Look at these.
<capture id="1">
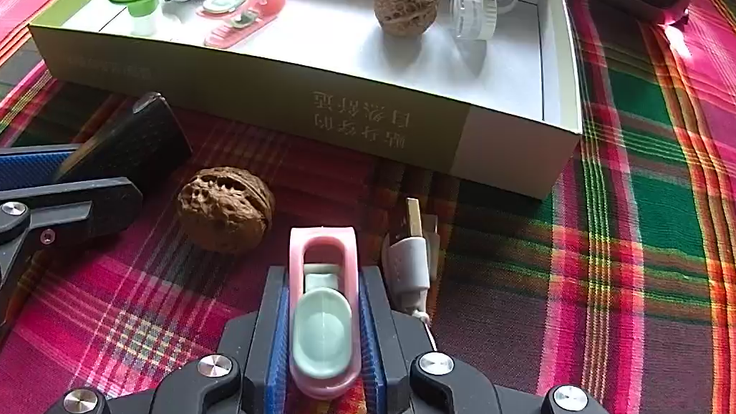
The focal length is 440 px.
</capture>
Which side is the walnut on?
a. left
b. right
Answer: a.
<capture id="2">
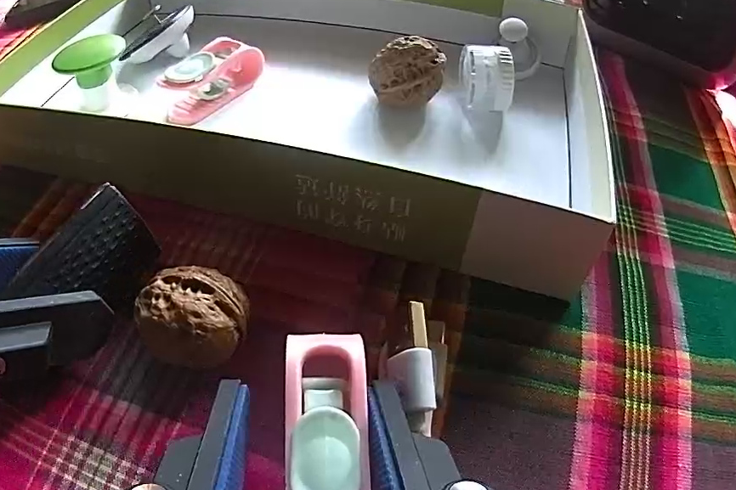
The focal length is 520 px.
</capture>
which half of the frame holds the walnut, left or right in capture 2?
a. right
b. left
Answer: b.
